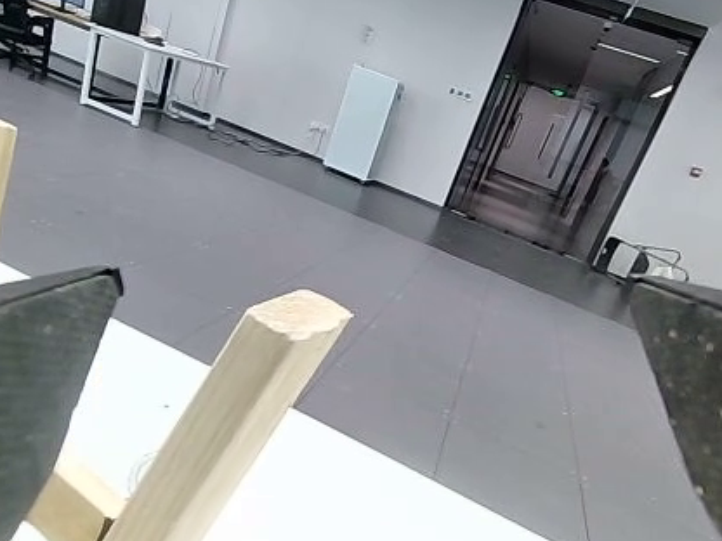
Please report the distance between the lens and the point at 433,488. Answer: 0.445 meters
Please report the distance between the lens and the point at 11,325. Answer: 0.067 meters
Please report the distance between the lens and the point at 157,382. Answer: 0.456 meters
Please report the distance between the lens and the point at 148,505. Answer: 0.160 meters
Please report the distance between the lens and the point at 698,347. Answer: 0.072 meters
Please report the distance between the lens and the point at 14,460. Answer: 0.070 meters
